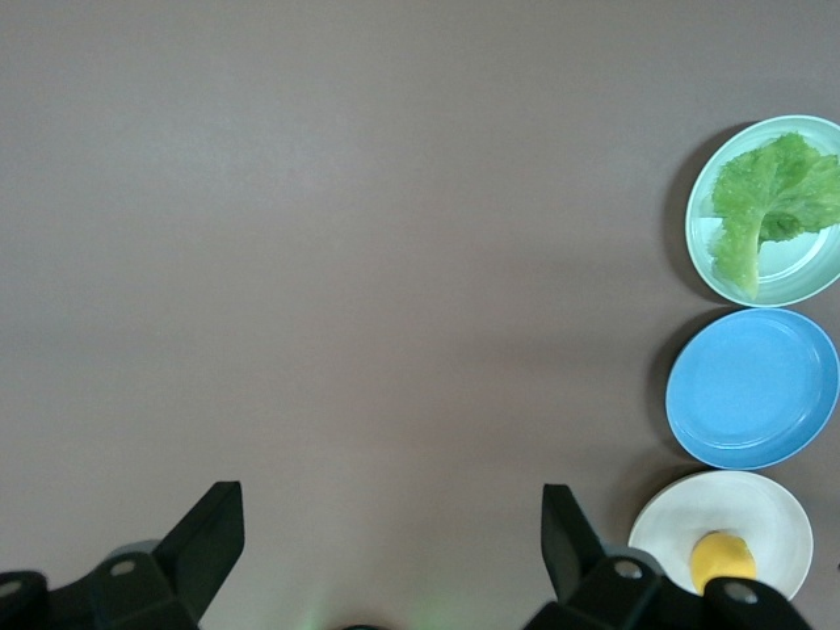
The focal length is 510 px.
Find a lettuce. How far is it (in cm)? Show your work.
Position in the image: (775, 193)
Edge pixels: (730, 161), (796, 236)
Apparent size = sqrt((796 - 730)^2 + (236 - 161)^2) = 100 px
True size ≈ 10.9 cm
Distance = focal length * true size / apparent size = 510 * 10.9 / 100 = 55.6 cm
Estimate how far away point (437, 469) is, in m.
0.625
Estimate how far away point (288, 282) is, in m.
0.571
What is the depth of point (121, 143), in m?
0.536
